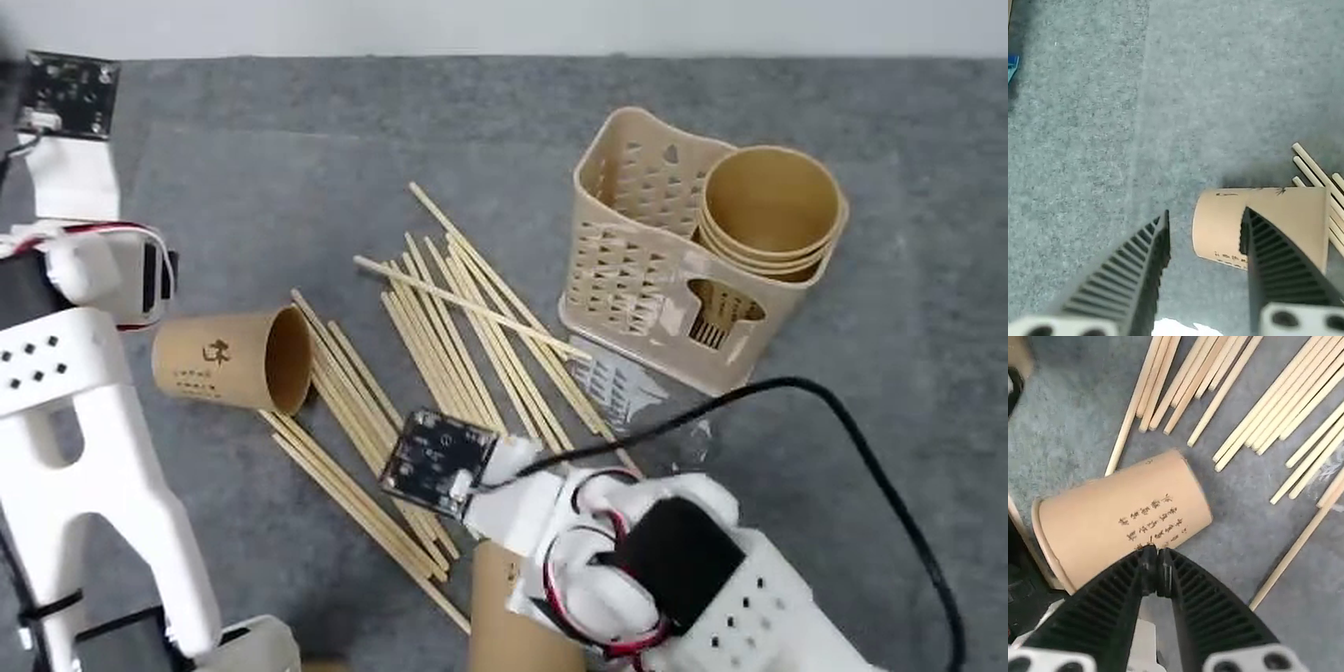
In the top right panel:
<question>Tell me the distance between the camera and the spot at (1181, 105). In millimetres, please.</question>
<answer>297 millimetres.</answer>
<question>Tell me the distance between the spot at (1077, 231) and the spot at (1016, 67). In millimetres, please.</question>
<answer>That's roughly 191 millimetres.</answer>
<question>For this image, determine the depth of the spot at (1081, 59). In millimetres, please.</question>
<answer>The camera is 334 millimetres from the spot at (1081, 59).</answer>
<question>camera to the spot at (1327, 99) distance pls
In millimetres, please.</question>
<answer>Somewhere near 265 millimetres.</answer>
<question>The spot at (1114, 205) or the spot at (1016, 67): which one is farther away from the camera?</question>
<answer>The spot at (1016, 67) is farther.</answer>
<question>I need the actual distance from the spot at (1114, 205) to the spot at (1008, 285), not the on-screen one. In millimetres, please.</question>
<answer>Looks like 127 millimetres.</answer>
